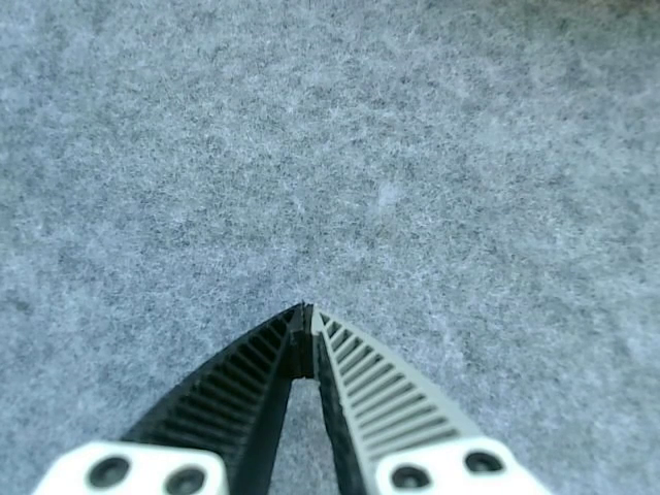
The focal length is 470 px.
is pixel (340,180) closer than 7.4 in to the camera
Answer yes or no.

yes

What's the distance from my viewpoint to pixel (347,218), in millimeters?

130

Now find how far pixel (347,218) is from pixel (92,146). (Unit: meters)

0.076

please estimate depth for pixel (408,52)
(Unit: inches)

5.2

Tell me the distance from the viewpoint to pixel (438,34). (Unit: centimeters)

13.3

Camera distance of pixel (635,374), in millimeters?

123

